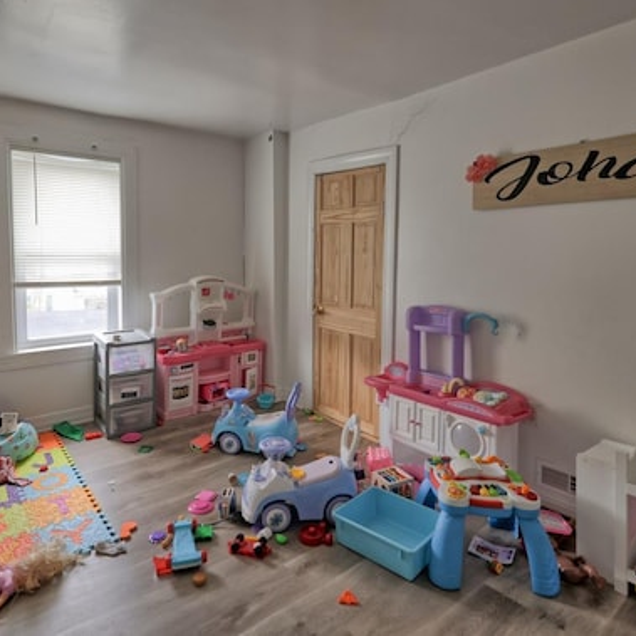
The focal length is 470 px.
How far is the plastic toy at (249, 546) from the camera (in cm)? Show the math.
Endpoints: (228, 544), (270, 549)
Physical size ≈ 19.3 cm
Size in the image = √((270 − 228)² + (549 − 544)²) = 42 px
Distance = focal length × physical size / size in the image = 470 × 19.3 / 42 = 216.0 cm
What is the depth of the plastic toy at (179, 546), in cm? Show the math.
Endpoints: (179, 518), (179, 572)
Physical size ≈ 23.4 cm
Size in the image = 572 − 518 = 54 px
Distance = focal length × physical size / size in the image = 470 × 23.4 / 54 = 203.7 cm
